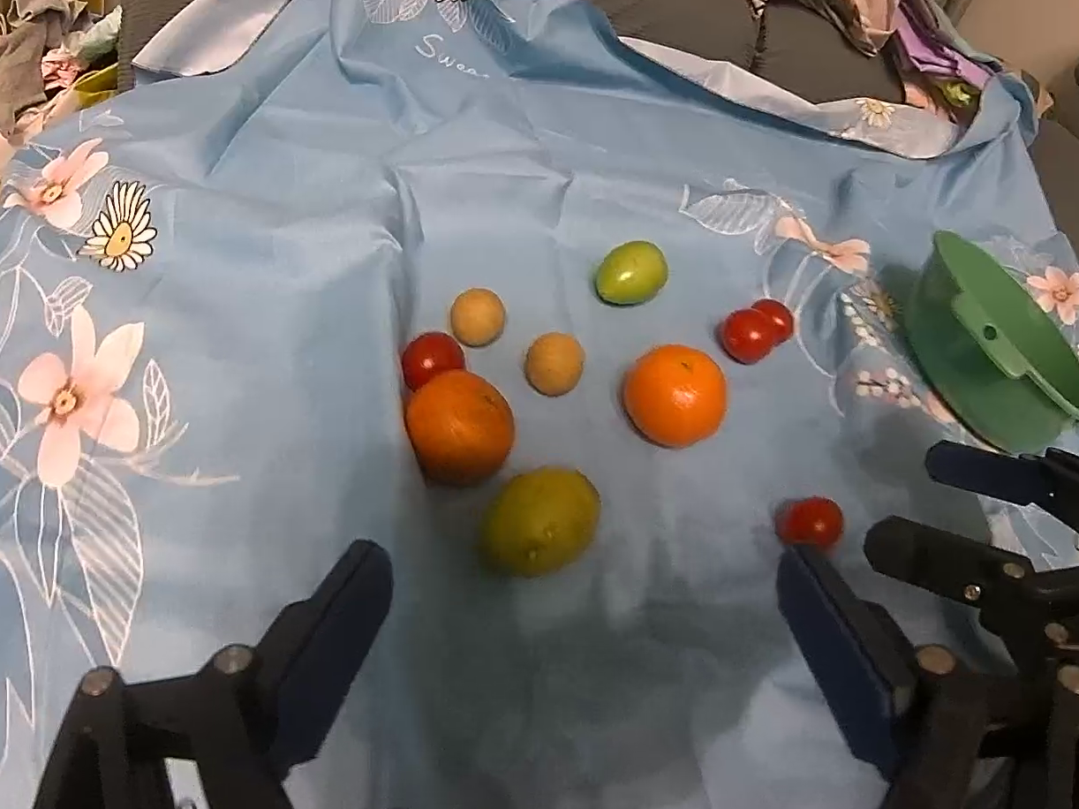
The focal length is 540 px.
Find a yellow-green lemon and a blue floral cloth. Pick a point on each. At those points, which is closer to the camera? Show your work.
Yellow-green lemon: pixel (539, 520), depth ≈ 17.1 cm
Blue floral cloth: pixel (308, 196), depth ≈ 24.2 cm
Compare the depths: 17.1 < 24.2
Closer to the camera: yellow-green lemon
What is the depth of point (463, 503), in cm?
19.5
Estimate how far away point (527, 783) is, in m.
0.119
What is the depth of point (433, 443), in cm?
17.9
